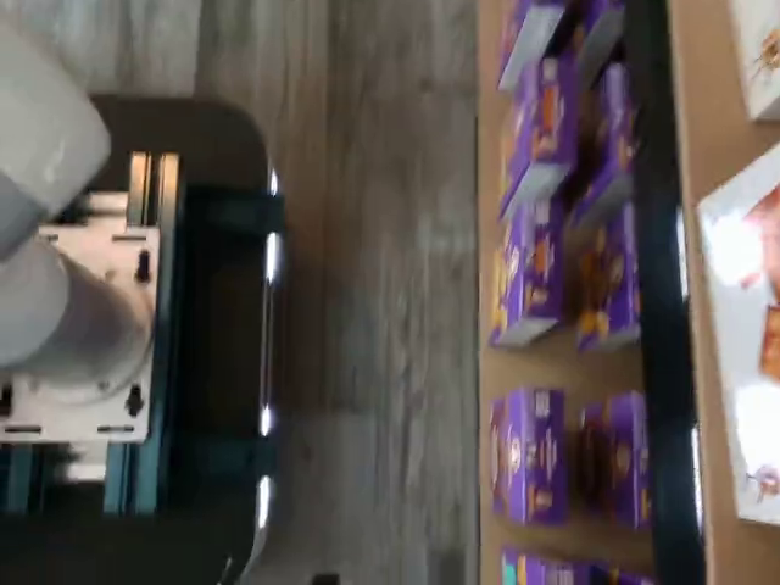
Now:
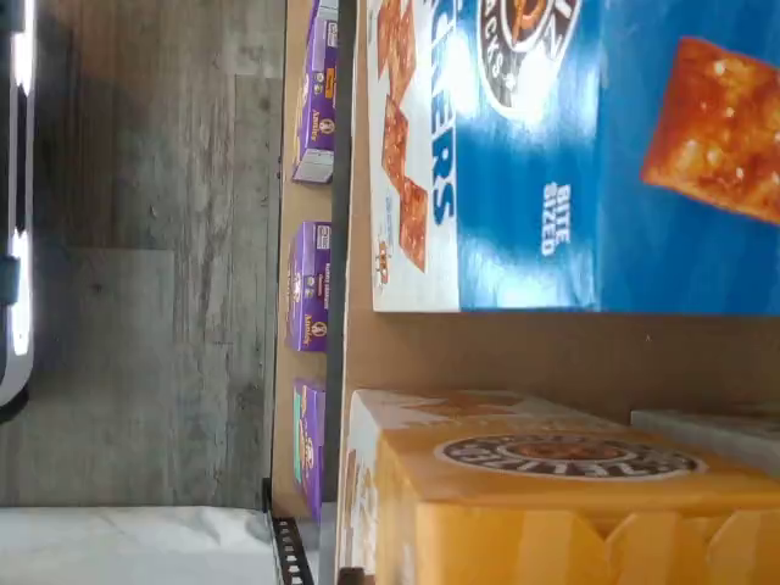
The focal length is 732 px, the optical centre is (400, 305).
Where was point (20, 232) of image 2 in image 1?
[265, 407]
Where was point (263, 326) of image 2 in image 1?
[461, 489]
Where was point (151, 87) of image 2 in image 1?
[355, 263]
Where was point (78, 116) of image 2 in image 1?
[292, 293]
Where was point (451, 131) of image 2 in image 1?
out of view
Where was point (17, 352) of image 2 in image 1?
[260, 525]
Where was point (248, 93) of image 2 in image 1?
[440, 266]
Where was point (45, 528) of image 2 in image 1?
out of view
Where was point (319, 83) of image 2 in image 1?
[531, 256]
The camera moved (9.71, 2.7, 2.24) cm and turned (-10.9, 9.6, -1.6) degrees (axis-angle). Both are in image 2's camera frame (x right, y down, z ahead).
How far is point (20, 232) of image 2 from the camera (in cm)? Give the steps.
In image 1: (265, 407)
Lens distortion: small
Without the rotation = (265, 407) rotated by (10.9, -9.6, 1.6) degrees = (133, 263)
Disparity in x = 133 − 20 = 113 px
Pixels from centre = 133 − 400 = -267 px
Depth = (focal length × move right − pixels from centre × move ahead) ÷ disparity = (732 × 9.71 − (-267) × 2.24) ÷ 113 = (7107.72 − (-598.08)) ÷ 113 = 7705.8 ÷ 113 = 68.2 cm
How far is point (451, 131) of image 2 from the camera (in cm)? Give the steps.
In image 1: out of view, so can't triangulate
Estimated depth ≈ 20.0 cm
